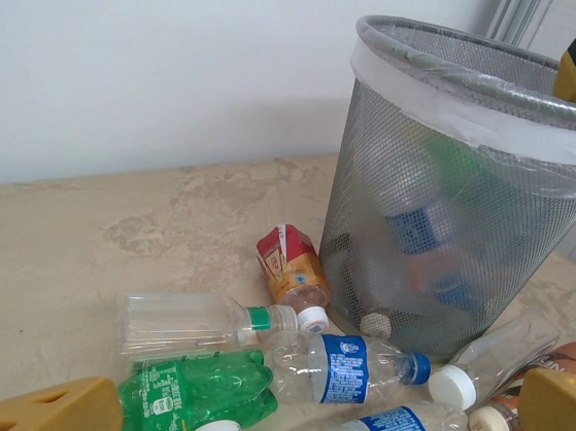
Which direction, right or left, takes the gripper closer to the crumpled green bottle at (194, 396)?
left
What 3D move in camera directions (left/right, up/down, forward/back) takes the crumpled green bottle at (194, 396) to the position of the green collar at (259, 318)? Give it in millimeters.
right 40, then up 46, then forward 70
